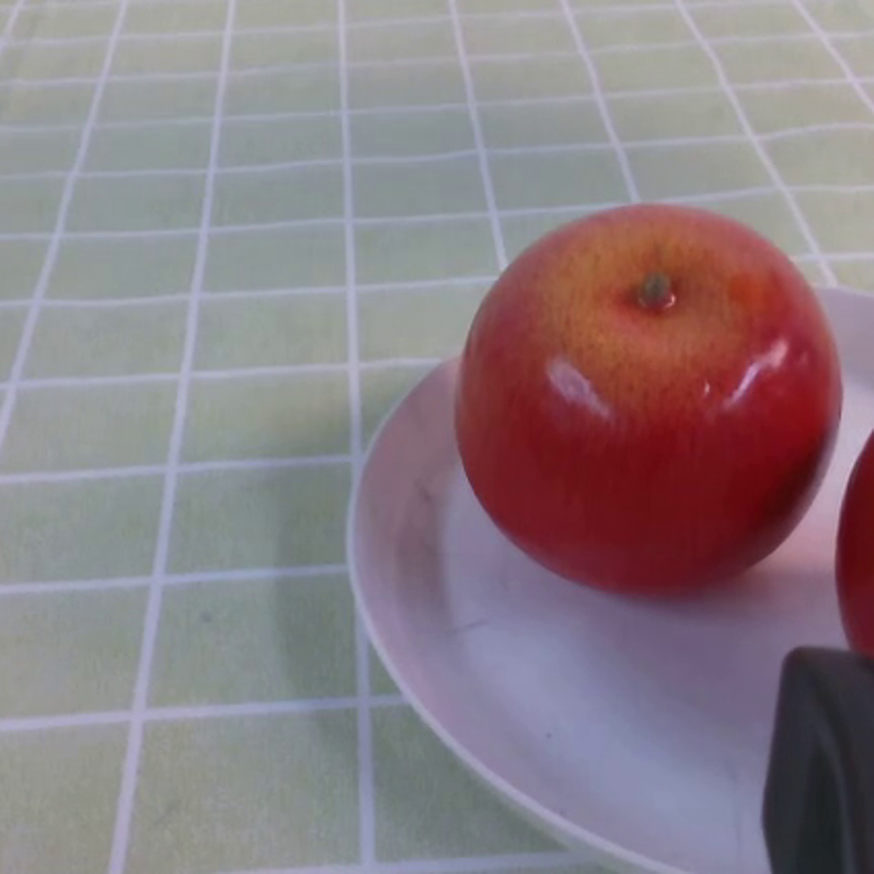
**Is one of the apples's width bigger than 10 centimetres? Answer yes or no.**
no

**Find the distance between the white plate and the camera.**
About 25.6 centimetres from the camera.

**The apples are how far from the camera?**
23.2 centimetres, roughly.

